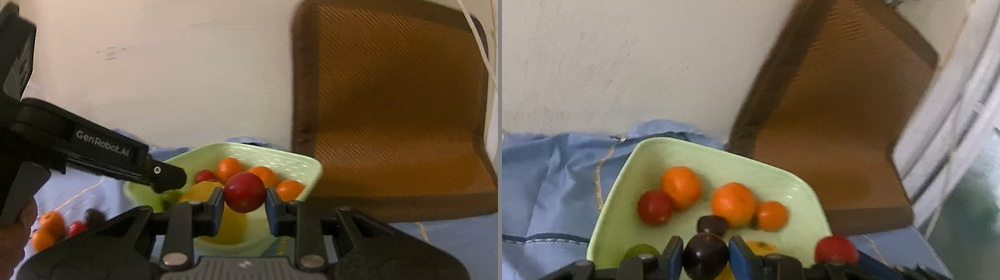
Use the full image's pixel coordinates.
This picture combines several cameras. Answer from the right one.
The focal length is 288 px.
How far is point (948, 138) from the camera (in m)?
0.42
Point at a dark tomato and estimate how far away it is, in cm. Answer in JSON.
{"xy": [705, 258], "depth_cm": 14.3}
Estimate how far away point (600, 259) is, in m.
0.15
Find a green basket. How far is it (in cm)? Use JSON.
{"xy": [611, 216], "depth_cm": 17.9}
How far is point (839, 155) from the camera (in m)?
0.40
